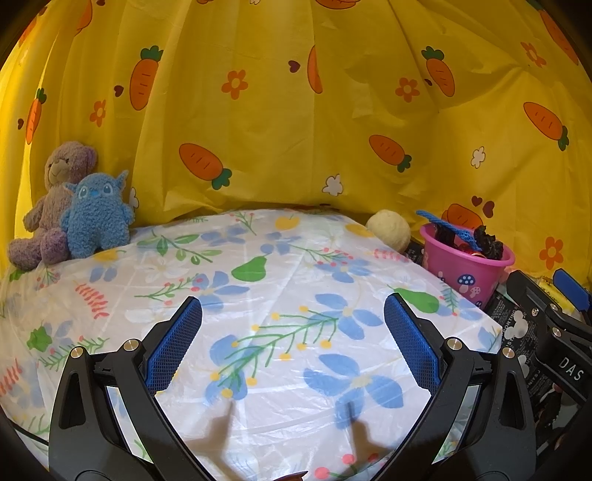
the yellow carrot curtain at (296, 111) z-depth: 46.2 centimetres
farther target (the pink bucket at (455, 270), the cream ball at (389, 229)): The cream ball
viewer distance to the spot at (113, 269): 32.8 centimetres
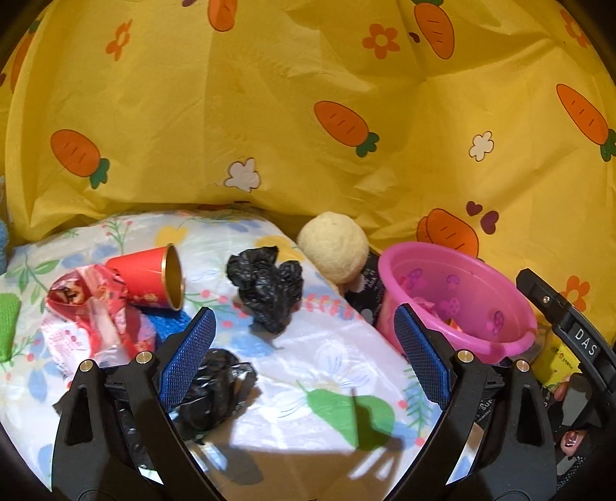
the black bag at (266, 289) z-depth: 22.1 centimetres
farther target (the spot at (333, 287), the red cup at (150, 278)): The spot at (333, 287)
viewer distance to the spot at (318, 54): 35.7 centimetres
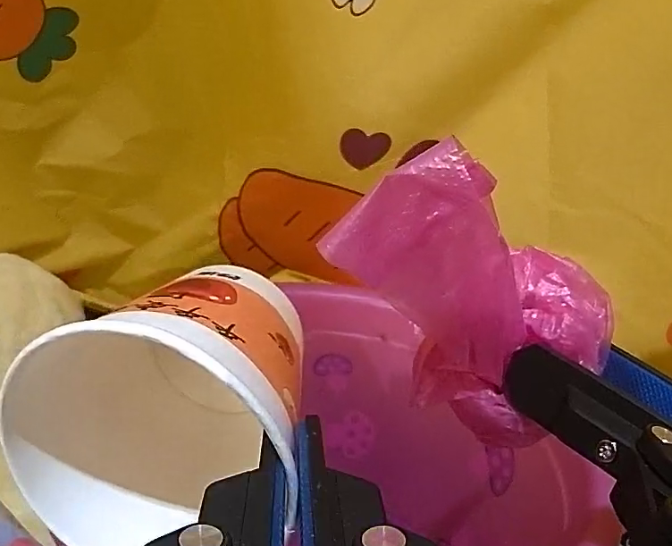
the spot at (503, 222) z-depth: 38.6 centimetres
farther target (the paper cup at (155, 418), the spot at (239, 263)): The spot at (239, 263)
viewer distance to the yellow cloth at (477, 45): 33.6 centimetres
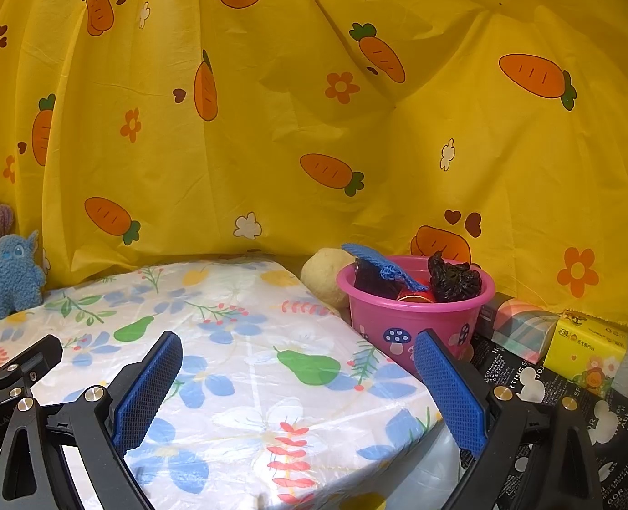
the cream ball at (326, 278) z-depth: 59.3 centimetres
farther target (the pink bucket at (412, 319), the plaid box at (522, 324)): The plaid box
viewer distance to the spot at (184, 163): 50.7 centimetres
